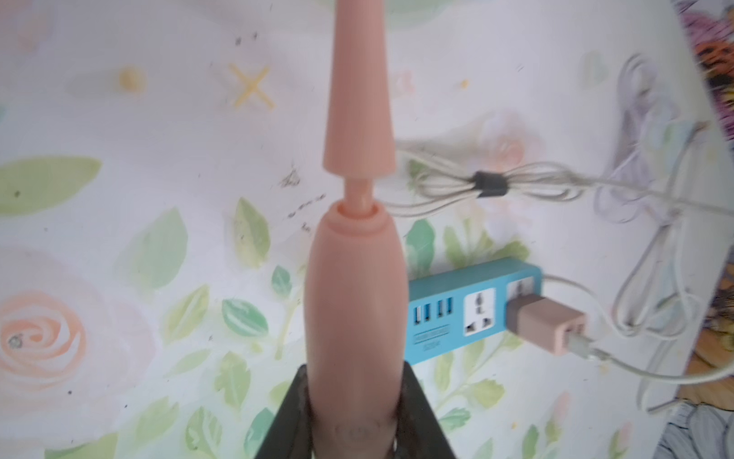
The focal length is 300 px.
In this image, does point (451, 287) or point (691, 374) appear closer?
point (451, 287)

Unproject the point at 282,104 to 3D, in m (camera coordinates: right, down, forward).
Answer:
(-0.057, -0.079, 0.198)

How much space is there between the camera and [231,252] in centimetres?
19.6

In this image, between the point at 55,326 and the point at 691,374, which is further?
the point at 691,374

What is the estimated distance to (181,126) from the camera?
17.3cm

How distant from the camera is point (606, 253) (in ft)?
1.319

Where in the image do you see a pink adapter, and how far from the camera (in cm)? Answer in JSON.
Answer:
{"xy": [547, 323], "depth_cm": 25.0}

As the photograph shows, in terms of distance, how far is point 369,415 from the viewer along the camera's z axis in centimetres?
7.3

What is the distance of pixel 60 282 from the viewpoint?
0.159m

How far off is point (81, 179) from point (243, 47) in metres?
0.114

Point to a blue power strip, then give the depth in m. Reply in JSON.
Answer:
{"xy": [472, 310], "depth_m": 0.265}

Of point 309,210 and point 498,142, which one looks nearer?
point 309,210

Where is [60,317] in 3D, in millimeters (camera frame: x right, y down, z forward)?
(-166, 45, 162)

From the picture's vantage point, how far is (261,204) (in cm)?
20.1

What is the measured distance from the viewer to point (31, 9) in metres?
0.137

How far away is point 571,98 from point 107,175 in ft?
1.369

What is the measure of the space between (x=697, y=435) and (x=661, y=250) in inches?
13.56

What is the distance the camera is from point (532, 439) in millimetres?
382

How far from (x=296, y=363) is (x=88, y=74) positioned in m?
0.208

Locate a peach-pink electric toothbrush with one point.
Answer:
[354,304]
